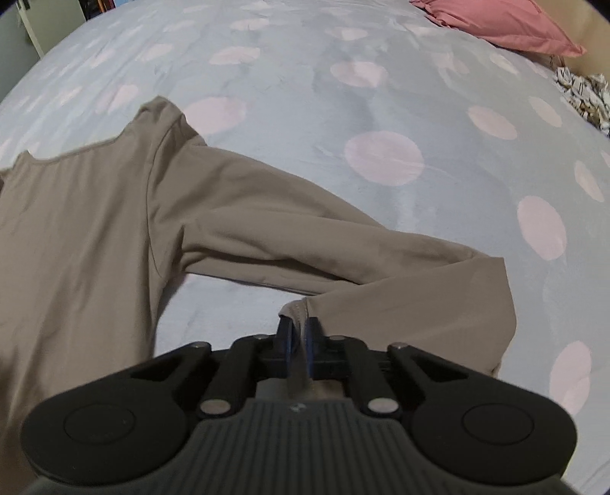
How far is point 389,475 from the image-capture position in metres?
0.038

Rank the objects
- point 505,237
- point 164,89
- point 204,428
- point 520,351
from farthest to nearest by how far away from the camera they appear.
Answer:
point 164,89, point 505,237, point 520,351, point 204,428

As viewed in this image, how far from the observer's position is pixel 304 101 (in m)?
0.252

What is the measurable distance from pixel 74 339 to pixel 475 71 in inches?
22.19

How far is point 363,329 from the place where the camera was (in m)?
0.143

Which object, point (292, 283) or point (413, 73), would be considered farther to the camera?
point (413, 73)

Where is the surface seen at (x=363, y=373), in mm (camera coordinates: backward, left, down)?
(-71, -16, 31)

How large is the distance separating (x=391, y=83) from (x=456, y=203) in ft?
0.559

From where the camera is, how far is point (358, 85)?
265mm

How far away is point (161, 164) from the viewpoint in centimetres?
20.7

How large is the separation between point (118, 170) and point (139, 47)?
1.266ft

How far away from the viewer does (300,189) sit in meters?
0.194

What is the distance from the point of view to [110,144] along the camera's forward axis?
234mm

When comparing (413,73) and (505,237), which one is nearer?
(505,237)

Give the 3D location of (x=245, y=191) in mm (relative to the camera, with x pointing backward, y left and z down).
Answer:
(-198, 43, -47)

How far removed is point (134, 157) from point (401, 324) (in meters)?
0.253

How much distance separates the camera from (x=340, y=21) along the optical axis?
14.25 inches
